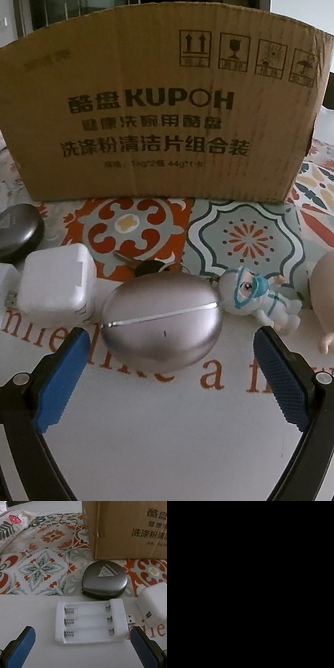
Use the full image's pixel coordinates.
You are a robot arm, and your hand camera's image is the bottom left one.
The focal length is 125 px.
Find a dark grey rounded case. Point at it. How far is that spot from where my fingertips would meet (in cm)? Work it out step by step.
Where the fingertips would meet: pixel (82, 625), depth: about 13.1 cm
Dark grey rounded case: pixel (104, 581), depth: about 13.7 cm
Ahead = object depth - fingertip depth = 13.7 - 13.1 = 0.6 cm
Right of the fingertips: about 2.5 cm
Down from the fingertips: about -4.8 cm
Total distance = sqrt(ahead^2 + right^2 + down^2) = sqrt(0.6^2 + 2.5^2 + (-4.8)^2) = 5.4 cm
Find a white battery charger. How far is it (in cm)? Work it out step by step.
Position in the image: (90, 622)
Edges: (55, 624), (126, 620)
Apparent size = sqrt((126 - 55)^2 + (624 - 620)^2) = 71 px
True size: about 7.4 cm
Depth = focal length * true size / apparent size = 125 * 7.4 / 71 = 13.0 cm
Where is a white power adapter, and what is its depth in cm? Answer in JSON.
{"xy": [158, 604], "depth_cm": 11.5}
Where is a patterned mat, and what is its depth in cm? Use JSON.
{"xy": [43, 561], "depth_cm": 19.8}
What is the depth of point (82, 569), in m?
0.182
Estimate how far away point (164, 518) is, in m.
0.119
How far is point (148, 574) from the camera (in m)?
0.175
